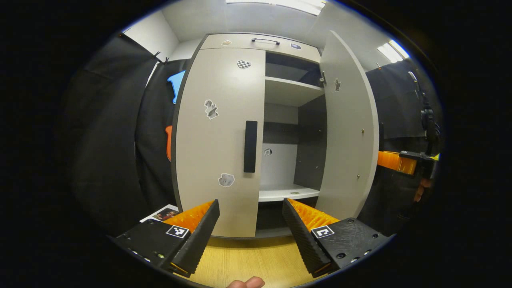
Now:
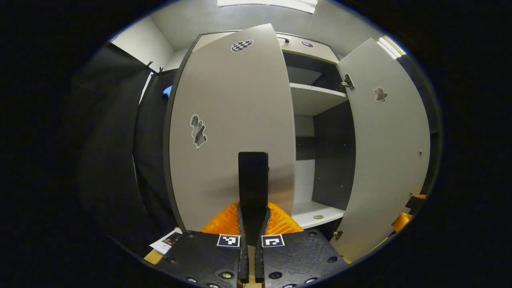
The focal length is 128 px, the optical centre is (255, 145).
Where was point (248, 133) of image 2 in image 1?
[242, 113]
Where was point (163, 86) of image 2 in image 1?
[168, 74]
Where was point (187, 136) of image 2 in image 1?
[200, 112]
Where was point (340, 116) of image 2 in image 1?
[320, 107]
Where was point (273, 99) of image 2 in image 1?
[261, 92]
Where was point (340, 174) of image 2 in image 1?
[315, 155]
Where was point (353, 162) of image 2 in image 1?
[325, 145]
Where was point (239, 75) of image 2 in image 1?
[239, 74]
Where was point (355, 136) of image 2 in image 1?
[327, 124]
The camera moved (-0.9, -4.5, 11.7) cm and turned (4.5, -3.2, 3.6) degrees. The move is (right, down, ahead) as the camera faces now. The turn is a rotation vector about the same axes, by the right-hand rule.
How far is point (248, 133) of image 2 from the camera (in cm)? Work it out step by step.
In image 1: (242, 113)
Lens distortion: too large to triangulate
Depth by eye: about 21.2 cm
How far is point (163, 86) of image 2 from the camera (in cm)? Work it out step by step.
In image 1: (168, 74)
Lens distortion: too large to triangulate
Depth by eye: about 60.8 cm
